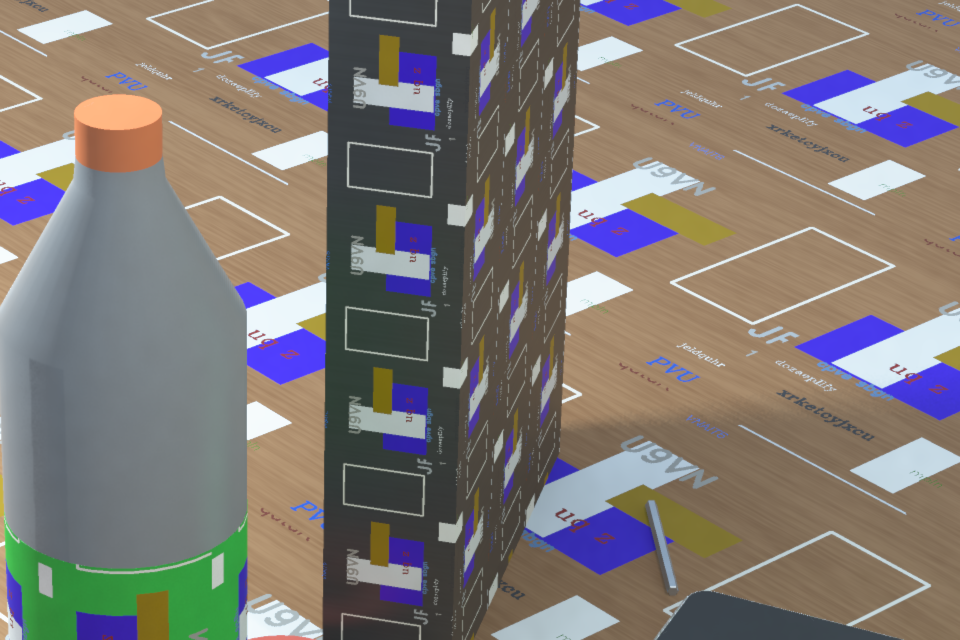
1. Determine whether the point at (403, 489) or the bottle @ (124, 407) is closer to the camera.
The bottle @ (124, 407), I think.
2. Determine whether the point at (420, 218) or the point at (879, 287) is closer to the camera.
The point at (420, 218), I think.
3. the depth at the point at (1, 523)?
5.0 ft, roughly.
